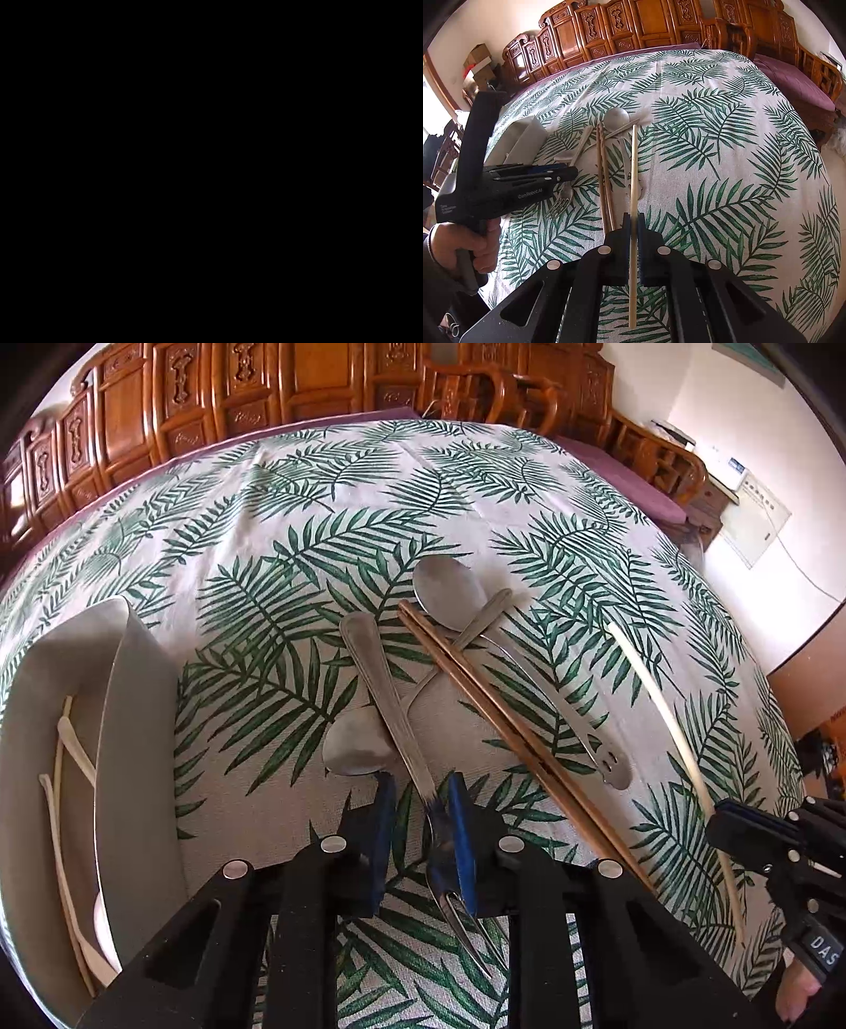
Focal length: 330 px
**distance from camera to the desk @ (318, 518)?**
0.214 meters.

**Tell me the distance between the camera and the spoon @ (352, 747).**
0.129 meters.

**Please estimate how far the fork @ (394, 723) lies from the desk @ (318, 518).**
0.182 meters.

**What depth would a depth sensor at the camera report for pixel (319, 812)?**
0.122 meters.

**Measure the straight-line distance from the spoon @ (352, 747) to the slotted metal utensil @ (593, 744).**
0.117 meters.

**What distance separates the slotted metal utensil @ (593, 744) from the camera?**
0.148 meters.

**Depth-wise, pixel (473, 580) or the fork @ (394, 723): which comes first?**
The fork @ (394, 723).

